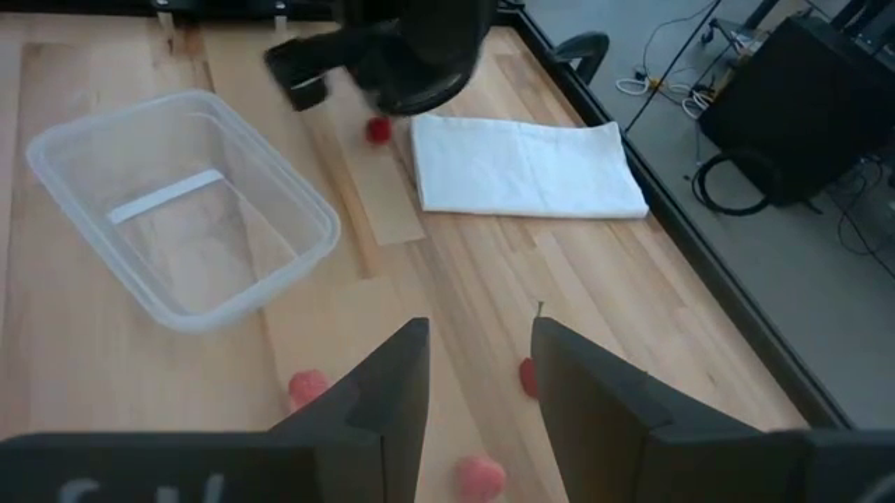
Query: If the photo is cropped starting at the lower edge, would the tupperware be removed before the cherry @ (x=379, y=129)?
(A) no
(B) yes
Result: B
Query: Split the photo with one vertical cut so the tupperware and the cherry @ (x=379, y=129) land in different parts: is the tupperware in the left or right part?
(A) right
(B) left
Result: B
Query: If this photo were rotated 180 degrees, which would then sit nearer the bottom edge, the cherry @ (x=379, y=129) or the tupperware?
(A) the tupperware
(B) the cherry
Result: B
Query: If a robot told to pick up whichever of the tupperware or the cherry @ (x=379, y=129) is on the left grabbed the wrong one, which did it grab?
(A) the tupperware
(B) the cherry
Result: B
